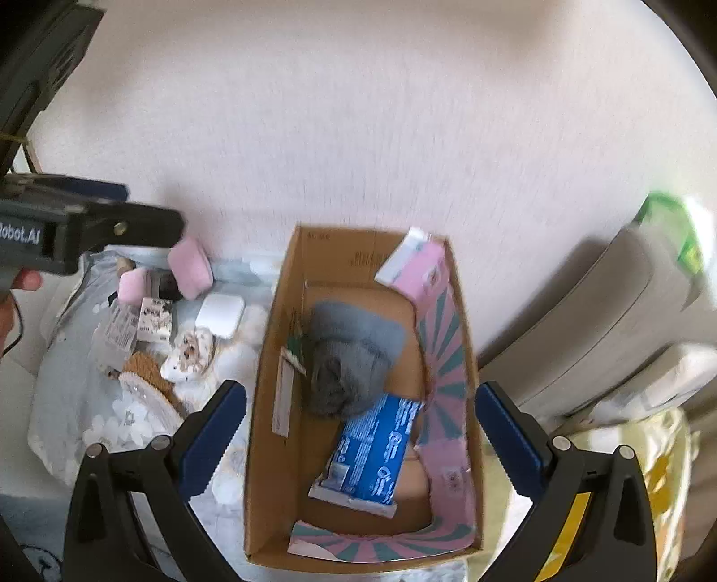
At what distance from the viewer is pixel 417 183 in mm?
260

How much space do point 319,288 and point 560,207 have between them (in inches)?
12.58

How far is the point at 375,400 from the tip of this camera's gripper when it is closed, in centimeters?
14.8

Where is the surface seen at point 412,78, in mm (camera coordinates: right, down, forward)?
(46, -195, 181)

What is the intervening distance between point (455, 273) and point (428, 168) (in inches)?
4.36

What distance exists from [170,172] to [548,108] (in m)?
0.403

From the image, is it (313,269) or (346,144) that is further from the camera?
(313,269)

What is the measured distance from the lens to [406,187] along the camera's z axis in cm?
26.4

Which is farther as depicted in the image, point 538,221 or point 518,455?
point 538,221

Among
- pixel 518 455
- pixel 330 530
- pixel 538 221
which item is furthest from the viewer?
pixel 538 221

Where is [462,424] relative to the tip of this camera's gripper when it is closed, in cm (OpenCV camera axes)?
(8.2, 6.4, 6.8)

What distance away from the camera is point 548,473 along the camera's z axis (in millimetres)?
52

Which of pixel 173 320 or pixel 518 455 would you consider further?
pixel 173 320

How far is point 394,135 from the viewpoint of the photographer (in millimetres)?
222

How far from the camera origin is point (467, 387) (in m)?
0.209

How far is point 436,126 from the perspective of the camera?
8.51 inches

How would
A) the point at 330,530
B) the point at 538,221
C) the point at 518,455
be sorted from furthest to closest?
the point at 538,221, the point at 330,530, the point at 518,455

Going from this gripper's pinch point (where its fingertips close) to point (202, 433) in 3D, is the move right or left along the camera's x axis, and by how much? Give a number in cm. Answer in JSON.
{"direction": "left", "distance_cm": 5.0}

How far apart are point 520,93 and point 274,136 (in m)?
0.239

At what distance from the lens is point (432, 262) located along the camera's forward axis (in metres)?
0.306

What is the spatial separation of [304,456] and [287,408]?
0.068 metres

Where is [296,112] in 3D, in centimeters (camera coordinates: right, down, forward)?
(-5.8, -17.0, 20.2)

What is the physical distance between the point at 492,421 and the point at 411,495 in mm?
203

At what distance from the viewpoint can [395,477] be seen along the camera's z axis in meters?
0.231

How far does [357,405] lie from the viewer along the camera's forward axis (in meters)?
0.247

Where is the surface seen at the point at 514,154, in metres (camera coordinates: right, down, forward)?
(0.159, -0.151, 0.224)

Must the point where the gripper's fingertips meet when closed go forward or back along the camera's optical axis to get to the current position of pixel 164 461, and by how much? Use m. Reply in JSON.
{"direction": "back", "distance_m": 0.078}
